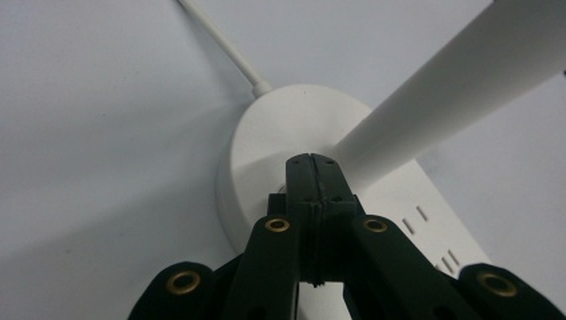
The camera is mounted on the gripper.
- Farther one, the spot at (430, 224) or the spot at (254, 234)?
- The spot at (430, 224).
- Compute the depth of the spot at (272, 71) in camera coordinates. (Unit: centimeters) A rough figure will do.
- About 18 centimeters from the camera.
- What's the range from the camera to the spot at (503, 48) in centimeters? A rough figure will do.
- Roughly 6 centimeters.
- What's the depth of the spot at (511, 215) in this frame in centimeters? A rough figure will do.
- 22 centimeters, roughly.
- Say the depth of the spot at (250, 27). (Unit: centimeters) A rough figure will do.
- Close to 19 centimeters.
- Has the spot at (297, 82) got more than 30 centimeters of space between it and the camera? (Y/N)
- N.
